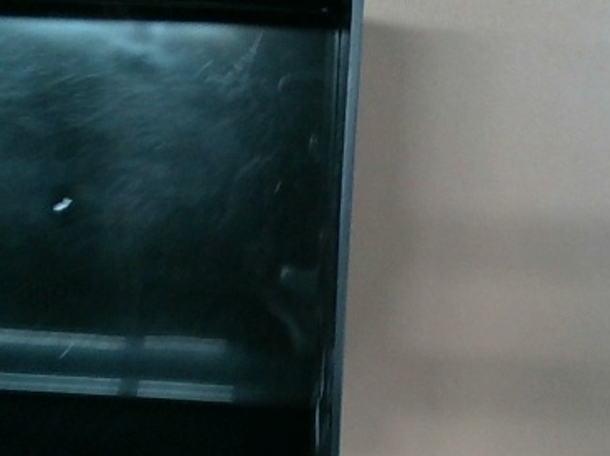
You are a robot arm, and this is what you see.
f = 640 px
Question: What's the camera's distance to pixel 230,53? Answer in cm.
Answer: Depth: 33.6 centimetres.

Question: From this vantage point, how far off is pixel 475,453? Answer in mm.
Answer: Its depth is about 371 millimetres.

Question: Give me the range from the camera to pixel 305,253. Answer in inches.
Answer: Somewhere near 13.9 inches.

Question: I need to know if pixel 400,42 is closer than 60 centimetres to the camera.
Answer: yes

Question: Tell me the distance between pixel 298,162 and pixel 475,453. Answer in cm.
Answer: Close to 20.2 centimetres.

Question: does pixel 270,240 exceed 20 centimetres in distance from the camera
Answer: yes

